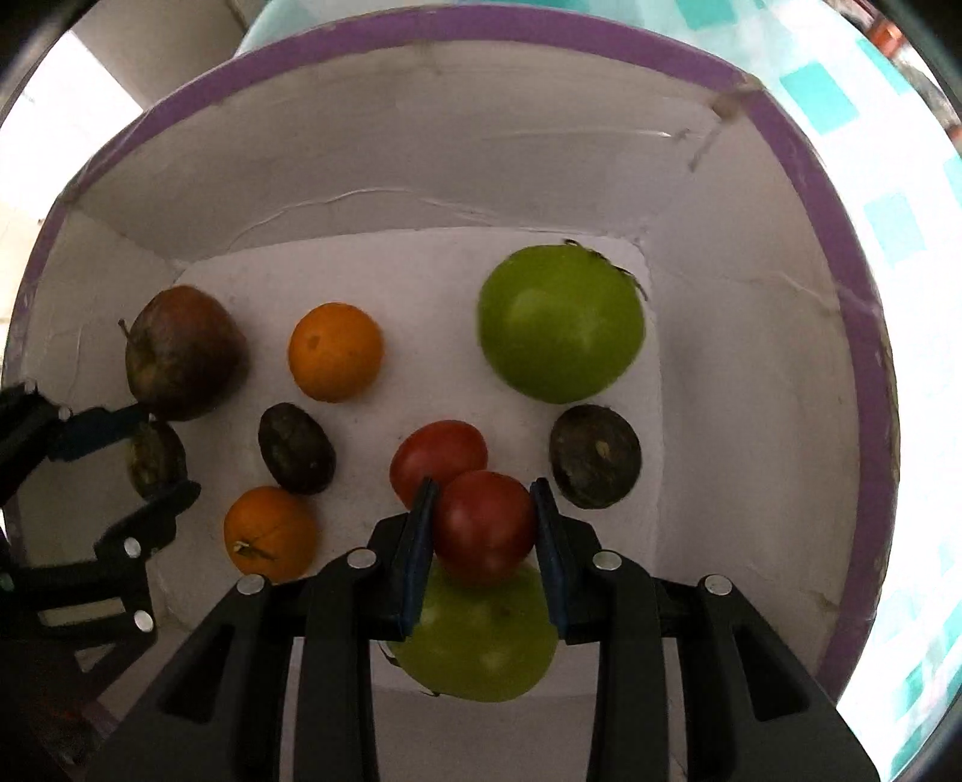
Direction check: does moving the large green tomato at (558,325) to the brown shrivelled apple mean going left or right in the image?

left

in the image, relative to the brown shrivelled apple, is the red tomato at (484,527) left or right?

right

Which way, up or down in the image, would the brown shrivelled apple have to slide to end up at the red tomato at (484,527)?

down

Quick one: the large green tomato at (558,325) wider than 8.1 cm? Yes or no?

no

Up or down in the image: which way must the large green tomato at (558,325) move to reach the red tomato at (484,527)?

down

